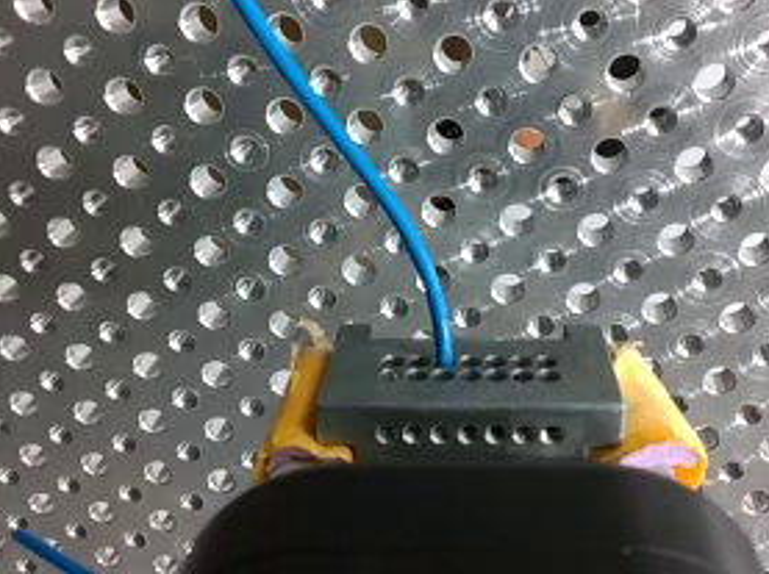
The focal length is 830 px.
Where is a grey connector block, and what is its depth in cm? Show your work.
Position in the image: (528, 403)
Edges: (320, 395), (620, 395)
Size in pixels = 620 − 320 = 300 px
True size ≈ 4.1 cm
Distance = focal length × true size ÷ size in pixels = 830 × 4.1 ÷ 300 = 11.3 cm
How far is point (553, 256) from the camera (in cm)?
21.8
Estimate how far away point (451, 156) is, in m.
0.207
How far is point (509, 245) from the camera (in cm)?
21.6
